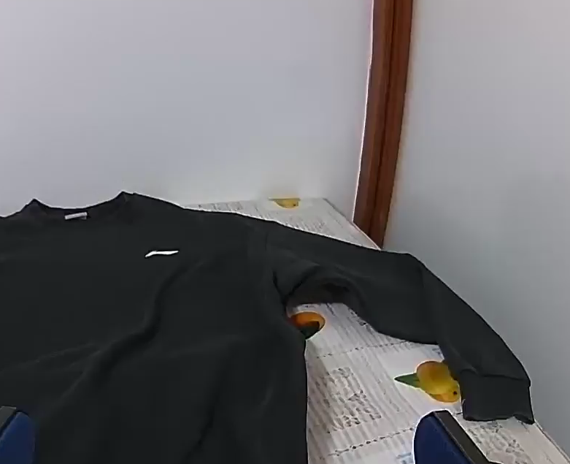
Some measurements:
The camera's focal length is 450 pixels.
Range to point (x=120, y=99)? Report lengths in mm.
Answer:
Approximately 677 mm
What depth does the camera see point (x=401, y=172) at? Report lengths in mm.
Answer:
Approximately 836 mm
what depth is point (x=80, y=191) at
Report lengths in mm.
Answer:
Approximately 720 mm
